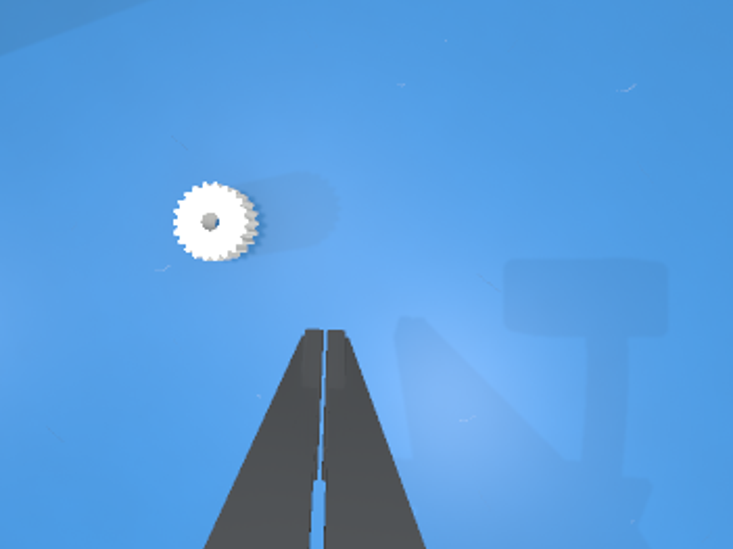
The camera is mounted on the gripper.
The estimated distance from the gear located at 203,222 to the spot at 652,159 is 8 inches.
Measured point to point, the spot at 704,74 and the spot at 427,107 are 5 inches apart.
The spot at 266,347 lies at a distance from the spot at 84,355 of about 4 inches.
distance from the spot at 115,512 to the spot at 124,69 is roughly 9 inches
From the viewpoint of this photo, the gear located at 203,222 is 9 inches away.
Seen from the camera, the spot at 652,159 lies at a depth of 9 inches.
Looking through the camera, the spot at 704,74 is about 9 inches away.
The distance from the camera to the spot at 427,107 comes out to 10 inches.
